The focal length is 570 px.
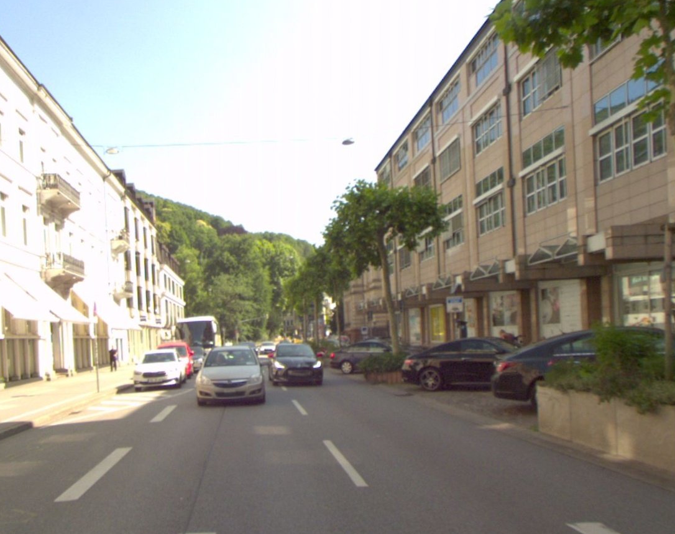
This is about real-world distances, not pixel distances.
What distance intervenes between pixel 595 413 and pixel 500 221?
953 inches

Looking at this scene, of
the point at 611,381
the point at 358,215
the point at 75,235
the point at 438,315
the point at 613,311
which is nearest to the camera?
the point at 611,381

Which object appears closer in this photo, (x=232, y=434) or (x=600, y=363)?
(x=600, y=363)

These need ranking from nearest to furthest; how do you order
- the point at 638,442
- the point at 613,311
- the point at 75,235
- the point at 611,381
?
the point at 638,442
the point at 611,381
the point at 613,311
the point at 75,235

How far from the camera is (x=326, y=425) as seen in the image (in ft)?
35.9

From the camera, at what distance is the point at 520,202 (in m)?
28.8

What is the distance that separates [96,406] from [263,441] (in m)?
9.51

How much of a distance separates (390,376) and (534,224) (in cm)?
1193

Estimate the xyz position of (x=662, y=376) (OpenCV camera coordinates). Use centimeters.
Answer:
(369, 133, 720)

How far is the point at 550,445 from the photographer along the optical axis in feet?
28.7

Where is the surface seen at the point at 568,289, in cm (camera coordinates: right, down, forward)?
(935, 113, 2577)

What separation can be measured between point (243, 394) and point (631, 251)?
11.3m

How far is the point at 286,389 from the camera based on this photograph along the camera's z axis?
19067 millimetres

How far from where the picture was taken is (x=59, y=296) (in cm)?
2575

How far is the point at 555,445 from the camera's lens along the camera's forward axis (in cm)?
855

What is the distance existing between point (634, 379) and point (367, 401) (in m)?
7.95

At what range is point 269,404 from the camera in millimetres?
14657

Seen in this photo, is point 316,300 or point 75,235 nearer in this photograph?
point 75,235

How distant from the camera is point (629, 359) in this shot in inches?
337

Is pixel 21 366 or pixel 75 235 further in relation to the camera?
pixel 75 235

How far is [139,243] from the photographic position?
5197 centimetres

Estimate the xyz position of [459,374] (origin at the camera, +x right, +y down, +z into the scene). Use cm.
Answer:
(310, 294, 1563)

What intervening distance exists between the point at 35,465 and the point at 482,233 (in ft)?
95.4
